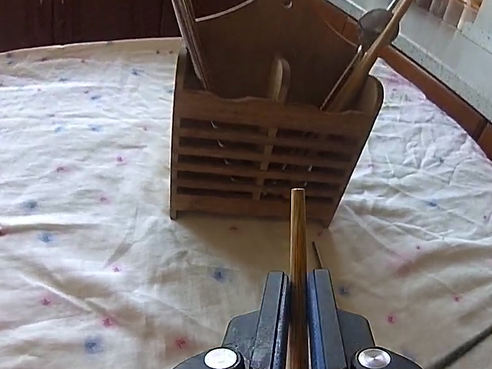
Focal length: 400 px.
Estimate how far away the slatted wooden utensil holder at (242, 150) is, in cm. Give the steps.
Physical size: about 14.6 cm
Edge pixels: (174, 98), (380, 107)
Size in pixels = sqrt((380 - 174)^2 + (107 - 98)^2) = 206 px
Depth = focal length * physical size / size in pixels = 400 * 14.6 / 206 = 28.3 cm
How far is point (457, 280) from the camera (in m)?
0.344
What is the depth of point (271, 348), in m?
0.081
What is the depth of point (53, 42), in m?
1.052
